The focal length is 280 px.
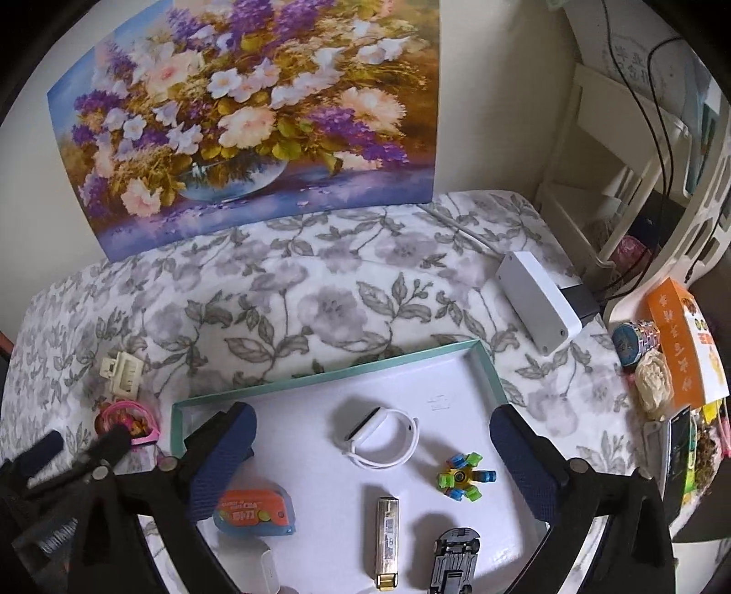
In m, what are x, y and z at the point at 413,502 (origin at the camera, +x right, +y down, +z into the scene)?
(0.035, 0.149, 0.195)

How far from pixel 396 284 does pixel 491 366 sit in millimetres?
137

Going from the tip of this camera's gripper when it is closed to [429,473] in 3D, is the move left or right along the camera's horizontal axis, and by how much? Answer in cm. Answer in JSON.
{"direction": "right", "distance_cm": 4.8}

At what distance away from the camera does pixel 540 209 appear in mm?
459

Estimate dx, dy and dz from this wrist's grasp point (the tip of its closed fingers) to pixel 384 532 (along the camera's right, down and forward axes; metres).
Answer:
(0.009, 0.120, 0.037)

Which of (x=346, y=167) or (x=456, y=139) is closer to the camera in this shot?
(x=346, y=167)

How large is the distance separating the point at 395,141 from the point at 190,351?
0.359 metres

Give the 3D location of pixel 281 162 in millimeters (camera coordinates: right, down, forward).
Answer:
(-117, -209, 312)

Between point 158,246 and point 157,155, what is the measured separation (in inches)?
6.51

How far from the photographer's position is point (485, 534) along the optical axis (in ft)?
0.574

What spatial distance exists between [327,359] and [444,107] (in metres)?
0.396

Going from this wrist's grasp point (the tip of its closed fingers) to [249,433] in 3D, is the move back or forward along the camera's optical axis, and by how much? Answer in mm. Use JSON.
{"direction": "back", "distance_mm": 34}

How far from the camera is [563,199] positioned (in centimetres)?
42.0

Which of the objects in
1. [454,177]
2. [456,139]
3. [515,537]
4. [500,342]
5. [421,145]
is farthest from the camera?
[454,177]

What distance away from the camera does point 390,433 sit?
0.745 feet

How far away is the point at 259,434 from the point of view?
225mm

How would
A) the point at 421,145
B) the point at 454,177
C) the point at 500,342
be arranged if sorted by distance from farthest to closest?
the point at 454,177, the point at 421,145, the point at 500,342

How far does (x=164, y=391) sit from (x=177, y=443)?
0.077 meters

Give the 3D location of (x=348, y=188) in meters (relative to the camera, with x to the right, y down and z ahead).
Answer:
(-0.031, -0.185, 0.357)

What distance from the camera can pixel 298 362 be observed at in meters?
0.265

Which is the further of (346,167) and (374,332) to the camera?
(346,167)

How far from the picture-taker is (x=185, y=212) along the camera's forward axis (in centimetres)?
33.5

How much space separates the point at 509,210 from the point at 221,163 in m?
0.436

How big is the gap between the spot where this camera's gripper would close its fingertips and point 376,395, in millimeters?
119

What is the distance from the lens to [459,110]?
327mm

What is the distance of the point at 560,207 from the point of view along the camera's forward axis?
397 millimetres

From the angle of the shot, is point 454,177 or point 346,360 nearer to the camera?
point 346,360
